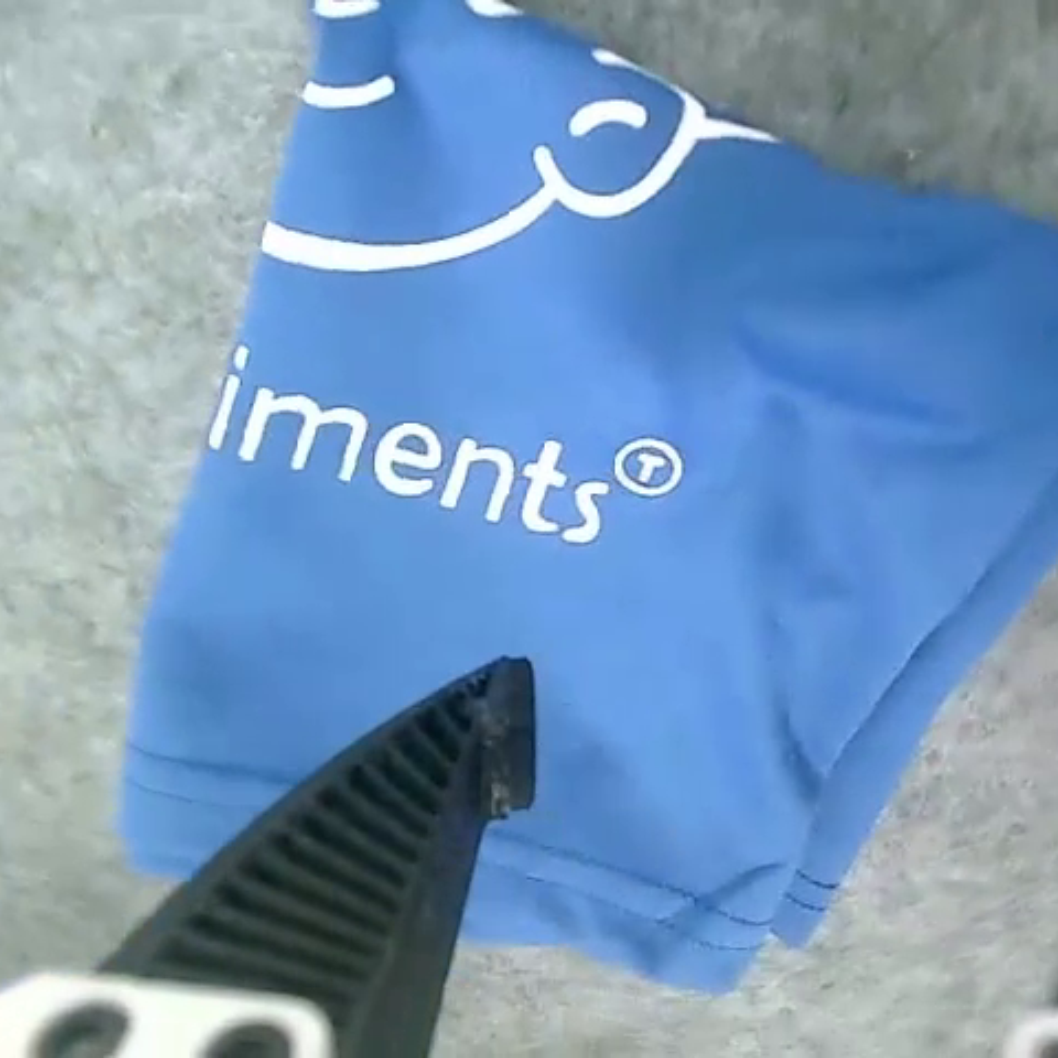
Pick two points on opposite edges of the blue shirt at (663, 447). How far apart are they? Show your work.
Physical size ≈ 18.3 cm
Endpoints: (530, 942), (749, 129)
Size in the image = √((749 - 530)² + (942 - 129)²) = 842 px
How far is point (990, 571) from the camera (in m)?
0.195
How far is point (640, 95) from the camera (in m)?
0.173
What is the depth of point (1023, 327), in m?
0.177
